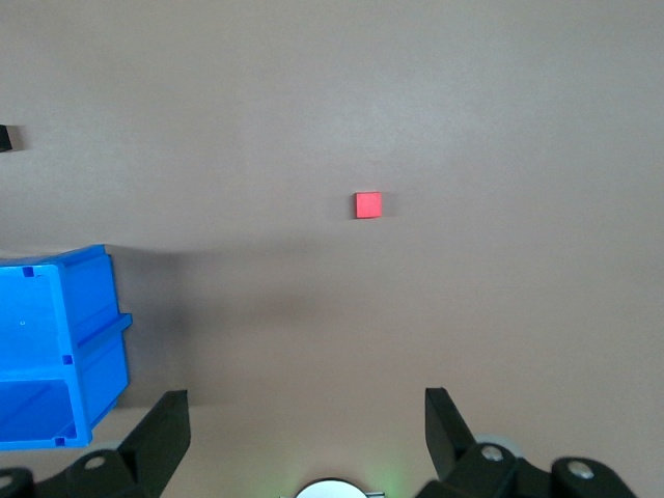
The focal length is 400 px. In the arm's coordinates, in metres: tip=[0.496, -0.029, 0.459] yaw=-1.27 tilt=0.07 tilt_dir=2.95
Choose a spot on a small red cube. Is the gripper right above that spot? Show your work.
Small red cube: pixel (367, 201)
Where the gripper would land: (333, 237)
Error right in the image ~ 0.051 m
Error up in the image ~ 0.055 m
Image right, in the arm's axes = (cos(yaw), sin(yaw)) = (cos(-1.27), sin(-1.27)) = (0.296, -0.955)
Image up, in the arm's axes = (-sin(yaw), cos(yaw)) = (0.955, 0.296)
Move = error right * image right + error up * image up = 0.051 * (0.296, -0.955) + 0.055 * (0.955, 0.296) = (0.068, -0.032) m
Target = tip + move = (0.496, -0.029) + (0.068, -0.032) = (0.564, -0.061) m
Length of the move = sqrt(0.068**2 + (-0.032)**2) = 0.075 m
Lined up (within 0.02 m)? 0.075 >= 0.02, so no
